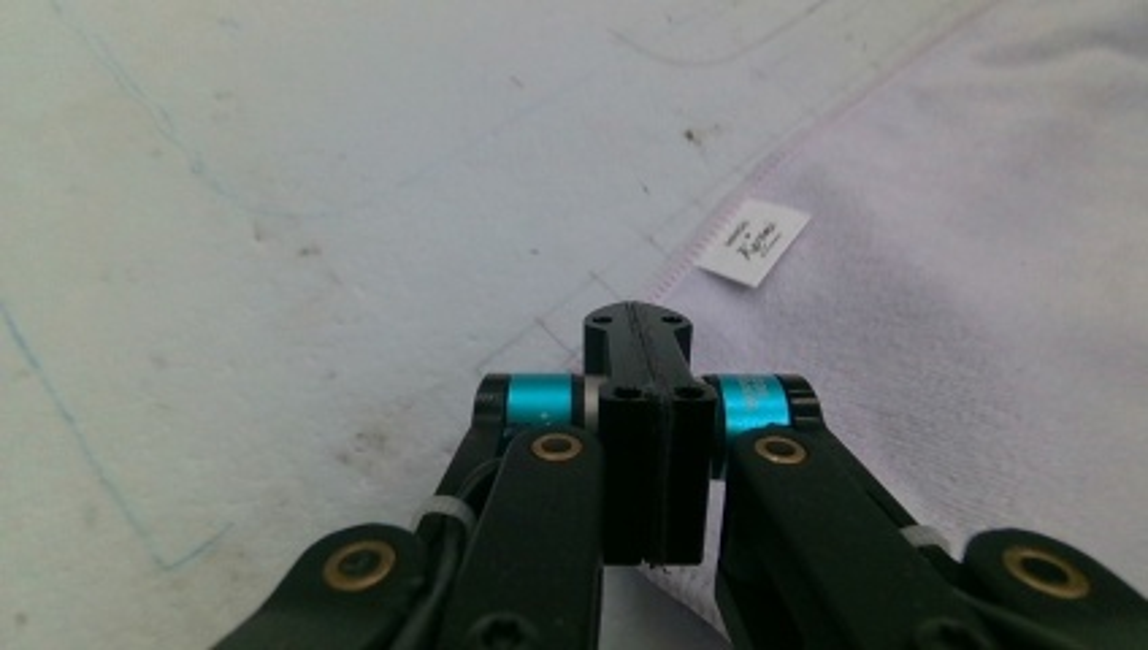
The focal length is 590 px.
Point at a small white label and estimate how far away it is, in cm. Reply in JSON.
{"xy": [756, 242], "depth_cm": 16.2}
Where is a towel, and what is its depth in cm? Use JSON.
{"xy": [978, 272], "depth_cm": 16.4}
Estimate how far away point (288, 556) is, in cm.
11.4
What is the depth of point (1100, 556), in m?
0.128
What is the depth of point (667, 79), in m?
0.191
